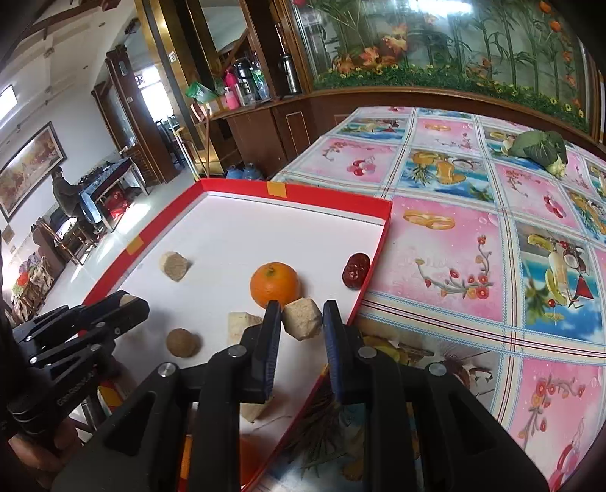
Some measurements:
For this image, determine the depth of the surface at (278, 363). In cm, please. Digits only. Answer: 13.9
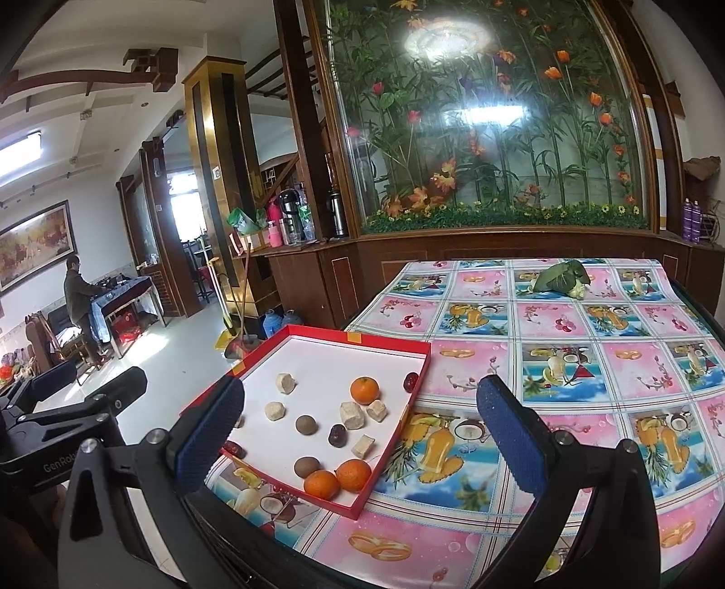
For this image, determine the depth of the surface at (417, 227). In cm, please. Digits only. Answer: 149.4
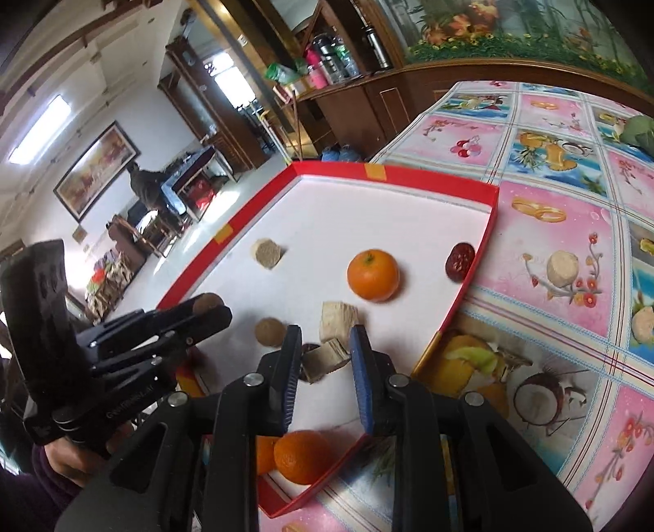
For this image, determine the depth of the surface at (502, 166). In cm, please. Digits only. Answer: 20.2
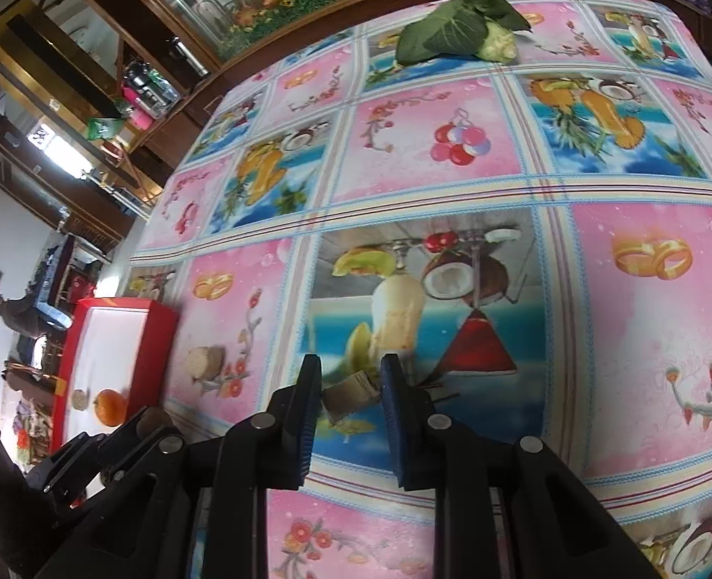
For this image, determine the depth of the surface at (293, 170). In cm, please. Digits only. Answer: 24.1
